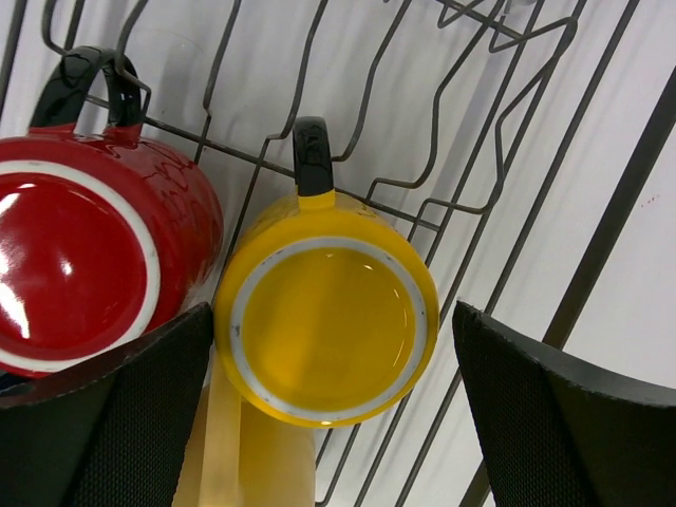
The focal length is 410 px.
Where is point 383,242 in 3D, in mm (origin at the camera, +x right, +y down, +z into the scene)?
(16, -4, 140)

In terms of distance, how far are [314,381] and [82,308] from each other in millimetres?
81

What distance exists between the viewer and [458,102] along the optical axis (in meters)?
0.238

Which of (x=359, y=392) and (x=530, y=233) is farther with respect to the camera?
(x=530, y=233)

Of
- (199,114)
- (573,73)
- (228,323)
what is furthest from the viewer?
(573,73)

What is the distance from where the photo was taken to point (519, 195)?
0.255 m

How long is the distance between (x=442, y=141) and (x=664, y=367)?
23.7 centimetres

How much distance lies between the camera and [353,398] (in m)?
0.149

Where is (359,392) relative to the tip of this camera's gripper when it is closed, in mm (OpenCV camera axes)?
(11, 29, 0)

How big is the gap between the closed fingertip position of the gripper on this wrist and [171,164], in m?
0.090

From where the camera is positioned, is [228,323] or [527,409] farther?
[228,323]

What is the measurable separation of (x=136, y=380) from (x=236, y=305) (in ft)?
0.158

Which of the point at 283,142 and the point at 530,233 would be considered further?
the point at 530,233

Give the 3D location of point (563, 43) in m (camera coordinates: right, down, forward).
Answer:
(0.133, -0.123, 0.238)

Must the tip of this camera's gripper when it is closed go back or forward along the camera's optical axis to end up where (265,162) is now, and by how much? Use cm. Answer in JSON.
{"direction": "forward", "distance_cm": 8.1}

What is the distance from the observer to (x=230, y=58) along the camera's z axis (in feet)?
0.718

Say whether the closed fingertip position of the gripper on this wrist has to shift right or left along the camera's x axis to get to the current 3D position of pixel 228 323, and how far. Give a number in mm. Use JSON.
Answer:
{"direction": "left", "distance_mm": 34}

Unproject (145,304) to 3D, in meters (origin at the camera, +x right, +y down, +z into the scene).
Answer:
(-0.062, 0.016, 0.134)

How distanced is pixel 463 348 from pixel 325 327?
0.152ft

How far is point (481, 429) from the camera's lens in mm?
120

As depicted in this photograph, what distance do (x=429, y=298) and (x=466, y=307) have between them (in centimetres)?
1.4

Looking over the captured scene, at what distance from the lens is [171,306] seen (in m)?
0.139

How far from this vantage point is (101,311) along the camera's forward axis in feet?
0.439

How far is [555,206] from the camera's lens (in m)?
0.260

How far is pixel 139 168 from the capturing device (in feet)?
0.451

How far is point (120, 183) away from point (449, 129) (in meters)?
0.182

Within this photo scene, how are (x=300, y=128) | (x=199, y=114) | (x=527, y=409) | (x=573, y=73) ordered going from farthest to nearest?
1. (x=573, y=73)
2. (x=199, y=114)
3. (x=300, y=128)
4. (x=527, y=409)
